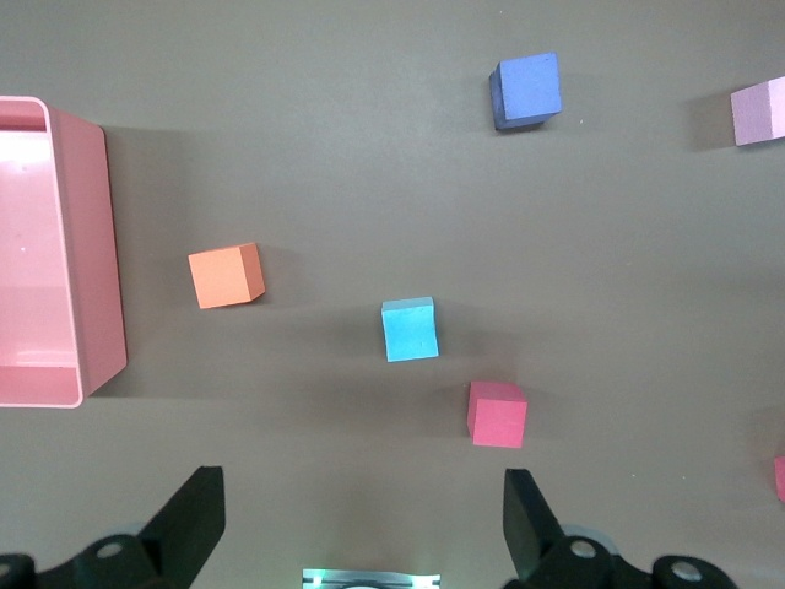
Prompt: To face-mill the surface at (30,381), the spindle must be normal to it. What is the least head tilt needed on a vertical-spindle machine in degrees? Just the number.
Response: 87

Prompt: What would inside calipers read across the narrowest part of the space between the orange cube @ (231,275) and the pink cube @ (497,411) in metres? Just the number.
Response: 0.276

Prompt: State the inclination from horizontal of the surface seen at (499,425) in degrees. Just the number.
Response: 2

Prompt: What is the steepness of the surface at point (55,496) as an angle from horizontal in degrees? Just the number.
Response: 0

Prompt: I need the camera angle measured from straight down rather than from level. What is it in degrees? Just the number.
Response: 11

